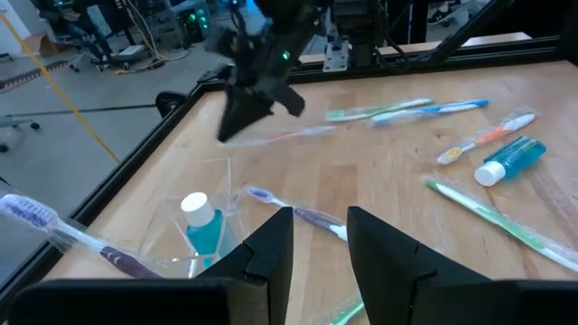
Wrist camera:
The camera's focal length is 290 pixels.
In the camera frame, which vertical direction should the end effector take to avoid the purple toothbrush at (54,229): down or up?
up
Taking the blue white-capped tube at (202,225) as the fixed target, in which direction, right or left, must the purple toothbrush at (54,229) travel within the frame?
right
